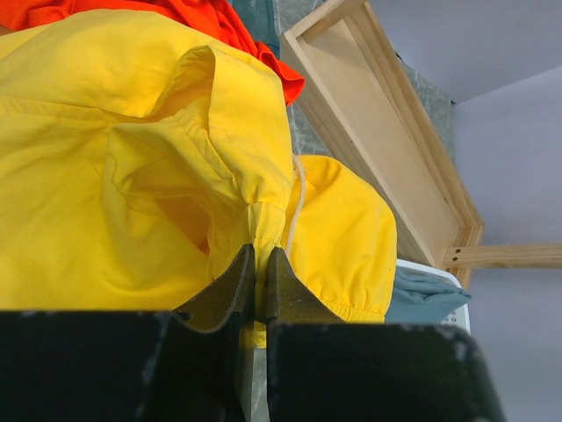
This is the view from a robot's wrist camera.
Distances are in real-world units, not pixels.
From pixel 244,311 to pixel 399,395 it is 62 millimetres.
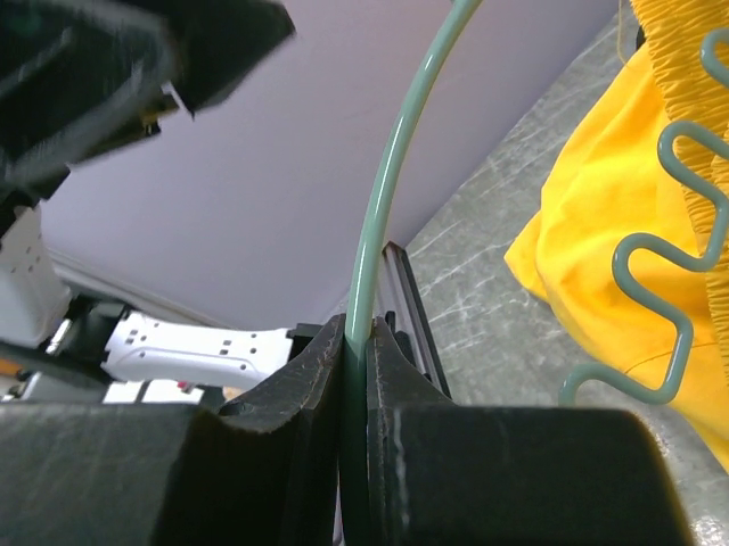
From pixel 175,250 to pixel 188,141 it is 178 millimetres.
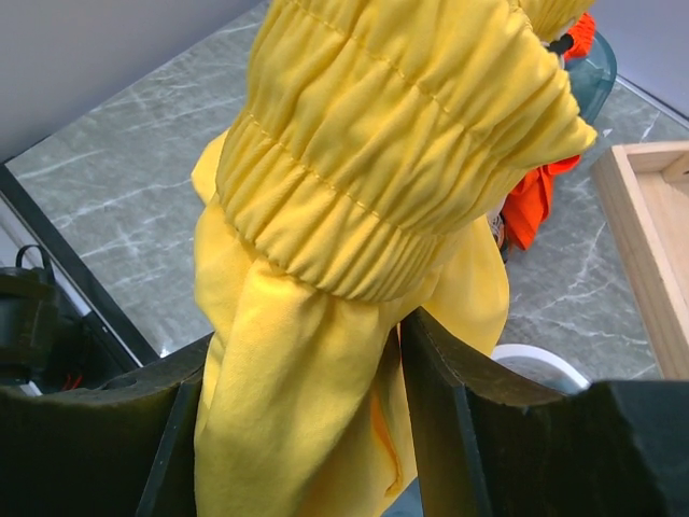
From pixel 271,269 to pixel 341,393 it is 35 millimetres.
